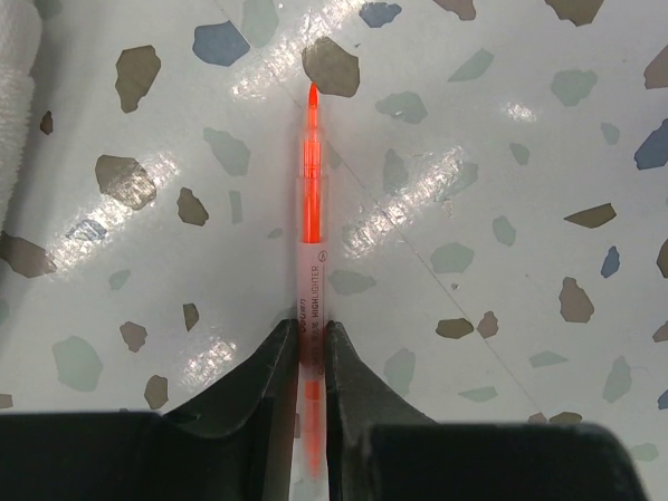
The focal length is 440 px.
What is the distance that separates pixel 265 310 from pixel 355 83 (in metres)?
0.079

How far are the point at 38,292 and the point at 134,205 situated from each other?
0.143ft

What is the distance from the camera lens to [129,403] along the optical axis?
15.3cm

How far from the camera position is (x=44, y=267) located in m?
0.138

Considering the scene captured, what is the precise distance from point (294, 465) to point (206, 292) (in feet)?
0.256

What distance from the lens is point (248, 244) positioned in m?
0.142

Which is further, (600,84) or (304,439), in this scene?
(304,439)

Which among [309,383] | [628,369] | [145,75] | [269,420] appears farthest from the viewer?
[628,369]

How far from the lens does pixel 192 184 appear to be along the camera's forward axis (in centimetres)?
13.5

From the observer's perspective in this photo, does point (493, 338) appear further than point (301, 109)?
Yes

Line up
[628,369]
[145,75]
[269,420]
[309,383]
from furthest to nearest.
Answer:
[628,369], [309,383], [145,75], [269,420]

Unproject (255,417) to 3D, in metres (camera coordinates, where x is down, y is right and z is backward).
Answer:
(0.028, -0.013, -0.071)

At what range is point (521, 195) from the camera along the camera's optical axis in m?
0.146

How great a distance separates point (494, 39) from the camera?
13.2 cm

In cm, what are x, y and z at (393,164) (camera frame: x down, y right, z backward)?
(-2.7, 1.9, -14.0)

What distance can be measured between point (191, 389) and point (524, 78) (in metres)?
0.153

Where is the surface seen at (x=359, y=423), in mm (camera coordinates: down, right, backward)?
(27, 4, -68)

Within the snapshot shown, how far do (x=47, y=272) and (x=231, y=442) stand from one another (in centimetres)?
11.9

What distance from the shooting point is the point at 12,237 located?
0.440ft

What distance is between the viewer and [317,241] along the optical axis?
13.8cm

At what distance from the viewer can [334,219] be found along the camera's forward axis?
0.467ft

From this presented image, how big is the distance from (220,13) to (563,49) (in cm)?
10.4

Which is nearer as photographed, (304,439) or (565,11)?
(565,11)
